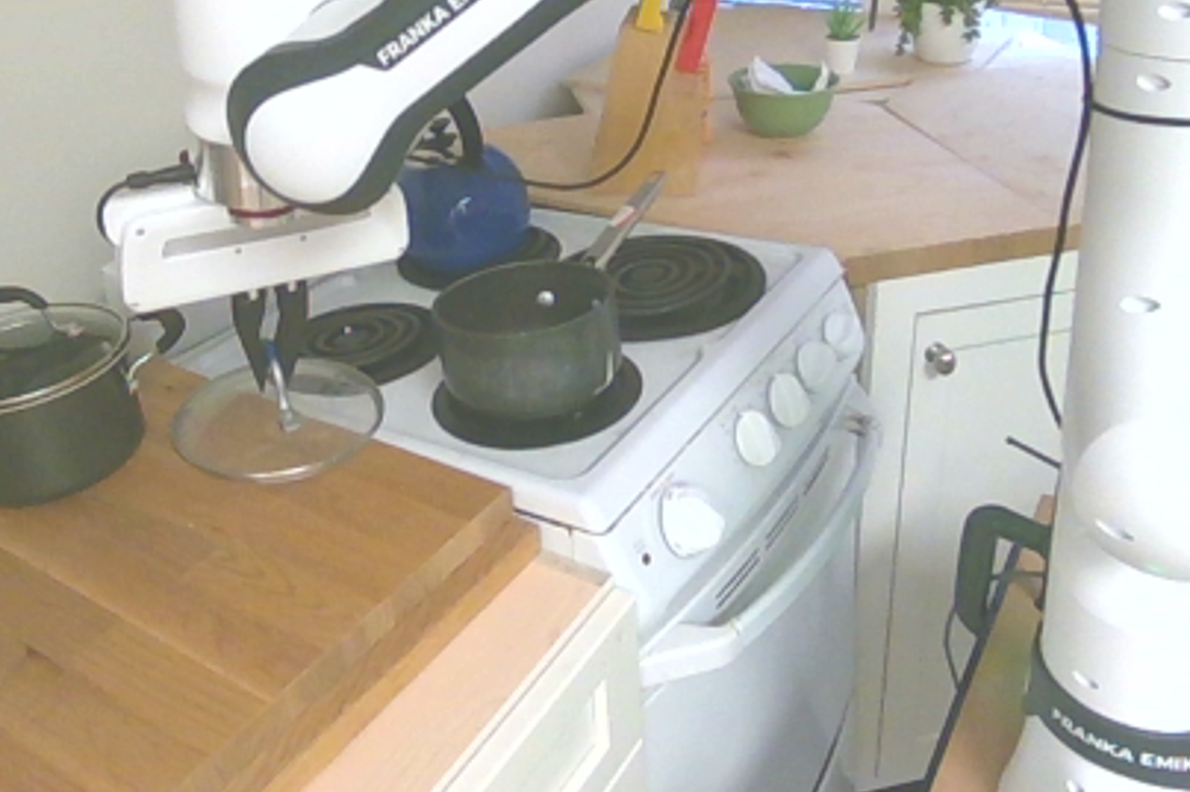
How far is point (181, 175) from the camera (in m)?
0.76
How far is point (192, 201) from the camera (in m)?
0.77
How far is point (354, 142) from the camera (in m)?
0.61
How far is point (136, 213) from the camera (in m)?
0.75
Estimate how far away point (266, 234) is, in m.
0.80
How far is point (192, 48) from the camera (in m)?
0.71
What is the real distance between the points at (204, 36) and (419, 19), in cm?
17.7
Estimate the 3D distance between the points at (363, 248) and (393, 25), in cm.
27.6
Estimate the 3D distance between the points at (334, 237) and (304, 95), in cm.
22.6
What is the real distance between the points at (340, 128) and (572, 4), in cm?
13.6
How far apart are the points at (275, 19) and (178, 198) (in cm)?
14.6
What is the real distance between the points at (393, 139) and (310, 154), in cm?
4.4
